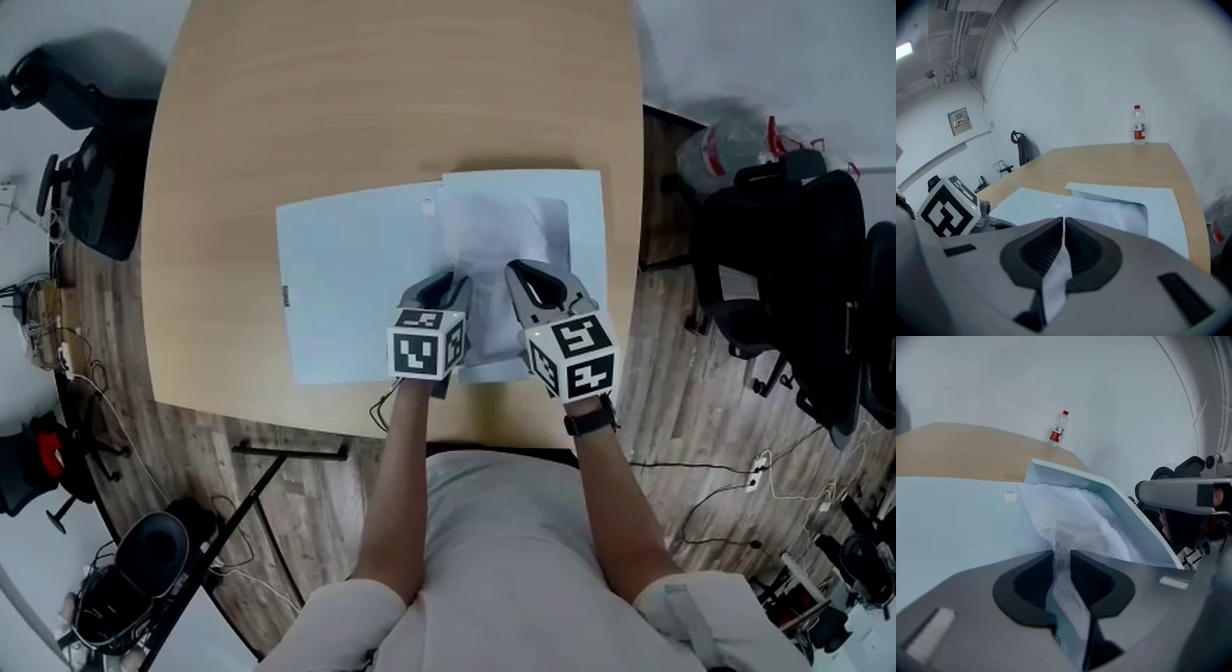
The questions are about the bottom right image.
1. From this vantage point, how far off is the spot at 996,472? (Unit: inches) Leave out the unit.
7.9
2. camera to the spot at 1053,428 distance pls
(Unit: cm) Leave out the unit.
57.7
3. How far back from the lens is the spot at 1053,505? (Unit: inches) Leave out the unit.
6.9
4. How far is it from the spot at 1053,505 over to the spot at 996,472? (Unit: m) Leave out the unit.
0.152
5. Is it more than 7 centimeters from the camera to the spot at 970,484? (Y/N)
Y
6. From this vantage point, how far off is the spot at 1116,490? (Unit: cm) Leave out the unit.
23.4
